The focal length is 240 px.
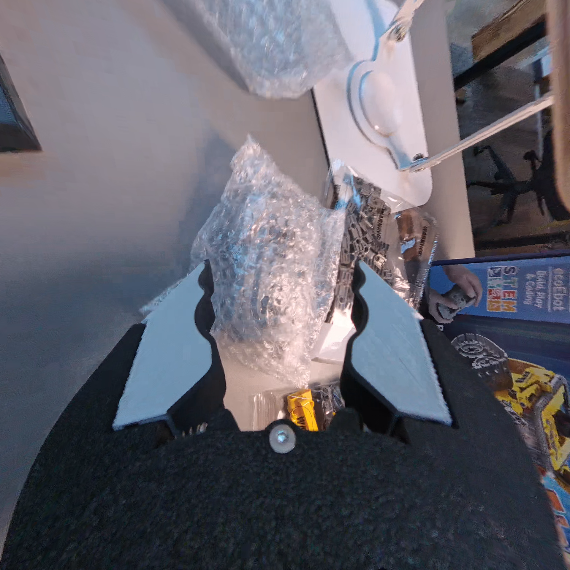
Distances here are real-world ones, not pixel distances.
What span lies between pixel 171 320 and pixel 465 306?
0.314m

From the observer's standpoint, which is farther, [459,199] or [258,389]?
[459,199]

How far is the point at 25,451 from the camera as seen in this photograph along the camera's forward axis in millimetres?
131

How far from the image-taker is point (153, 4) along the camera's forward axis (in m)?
0.160

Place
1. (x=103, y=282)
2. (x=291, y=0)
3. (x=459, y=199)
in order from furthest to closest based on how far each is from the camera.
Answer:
(x=459, y=199) > (x=291, y=0) > (x=103, y=282)

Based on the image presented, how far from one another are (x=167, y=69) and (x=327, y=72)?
0.134m

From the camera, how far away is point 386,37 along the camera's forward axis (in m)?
0.256

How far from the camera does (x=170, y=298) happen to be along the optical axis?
101 millimetres

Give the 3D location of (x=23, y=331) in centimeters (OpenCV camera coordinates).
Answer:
(-14.3, 2.5, 13.1)

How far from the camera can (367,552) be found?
0.038 meters

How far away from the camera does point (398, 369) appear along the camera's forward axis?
0.072 meters

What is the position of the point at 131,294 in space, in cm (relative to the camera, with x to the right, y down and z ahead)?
(-10.0, 0.6, 15.6)

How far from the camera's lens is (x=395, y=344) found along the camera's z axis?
80 millimetres

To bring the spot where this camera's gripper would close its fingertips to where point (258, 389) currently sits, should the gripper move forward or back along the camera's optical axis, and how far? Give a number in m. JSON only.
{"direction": "forward", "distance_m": 0.046}

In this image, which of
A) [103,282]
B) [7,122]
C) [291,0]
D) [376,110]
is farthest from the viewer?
[376,110]

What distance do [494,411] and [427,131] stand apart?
0.370 metres

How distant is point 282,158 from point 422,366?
198mm

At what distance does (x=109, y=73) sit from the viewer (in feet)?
0.487

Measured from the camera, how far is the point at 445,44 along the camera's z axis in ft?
1.094

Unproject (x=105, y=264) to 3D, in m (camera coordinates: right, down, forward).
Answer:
(-0.112, -0.012, 0.149)

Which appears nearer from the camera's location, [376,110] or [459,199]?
[376,110]

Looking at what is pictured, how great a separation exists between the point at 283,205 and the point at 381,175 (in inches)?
6.37

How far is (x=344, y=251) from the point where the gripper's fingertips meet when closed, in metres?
0.094

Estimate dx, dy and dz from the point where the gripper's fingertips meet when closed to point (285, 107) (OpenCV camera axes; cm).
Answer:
(0.1, -14.2, 5.8)

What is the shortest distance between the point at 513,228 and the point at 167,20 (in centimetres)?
285.1

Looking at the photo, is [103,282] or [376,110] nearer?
[103,282]

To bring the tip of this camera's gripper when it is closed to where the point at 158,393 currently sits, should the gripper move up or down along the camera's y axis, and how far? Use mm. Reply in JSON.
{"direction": "down", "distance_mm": 44}
